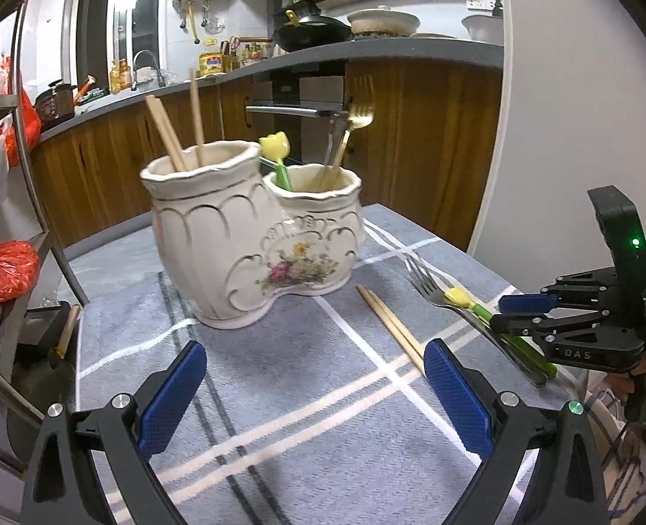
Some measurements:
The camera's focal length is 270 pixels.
Operator: camera distance: the silver fork seen at (425, 279) less than the cream two-pot ceramic holder seen at (249, 240)?
Robot: no
Operator: What's the straight distance from the silver fork seen at (425, 279) over to the cream two-pot ceramic holder seen at (249, 240)? I need it in cm.
Robot: roughly 18.2 cm
Operator: Is the grey checked cloth seen at (317, 411) less than 20 cm from the camera?
Robot: yes
Operator: Please compare the spot at pixel (273, 294) and the spot at pixel (172, 130) and say which is nearer to the camera.
Robot: The spot at pixel (172, 130), it seems.
Operator: Tell me the distance between the camera and the spot at pixel (93, 224). I need it in cm.
Robot: 112.6 cm.
Operator: In this picture, how far from the camera is the spot at pixel (231, 484)? I need it in cm.
Robot: Depth: 11.1 cm.
Operator: How far back from the lens is the spot at pixel (375, 392)? I need it in cm.
Robot: I'd estimate 16.8 cm.
Operator: Estimate how far from the lens the spot at pixel (232, 172) is. I need it in cm.
Robot: I'd say 14.3 cm.
